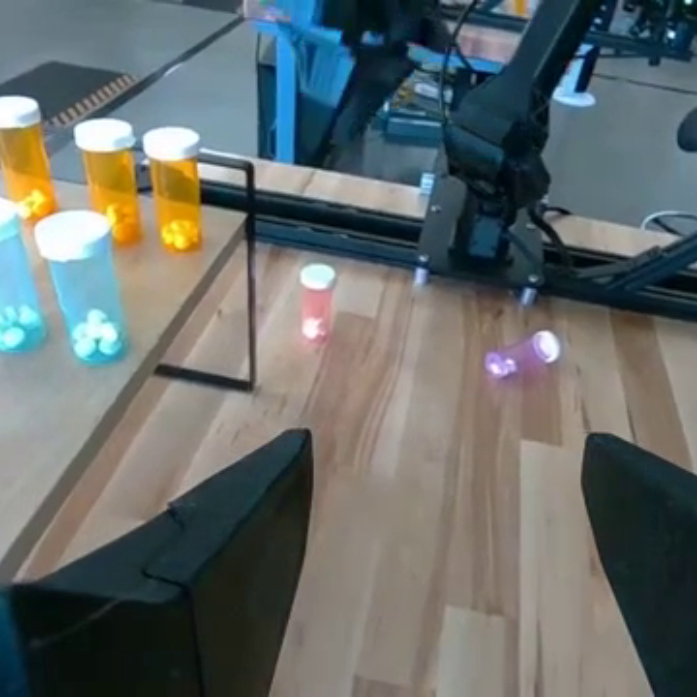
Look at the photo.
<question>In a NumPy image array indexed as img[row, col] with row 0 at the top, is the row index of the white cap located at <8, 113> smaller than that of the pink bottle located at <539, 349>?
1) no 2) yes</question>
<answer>2) yes</answer>
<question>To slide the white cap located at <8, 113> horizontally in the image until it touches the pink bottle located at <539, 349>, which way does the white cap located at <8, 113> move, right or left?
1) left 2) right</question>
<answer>2) right</answer>
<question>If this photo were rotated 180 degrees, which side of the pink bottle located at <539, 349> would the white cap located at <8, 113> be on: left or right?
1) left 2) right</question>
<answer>2) right</answer>
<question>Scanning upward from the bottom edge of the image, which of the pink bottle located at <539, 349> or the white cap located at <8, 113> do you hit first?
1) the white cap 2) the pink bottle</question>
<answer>2) the pink bottle</answer>
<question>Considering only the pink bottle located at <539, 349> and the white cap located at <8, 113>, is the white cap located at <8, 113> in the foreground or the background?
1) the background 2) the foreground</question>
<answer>2) the foreground</answer>
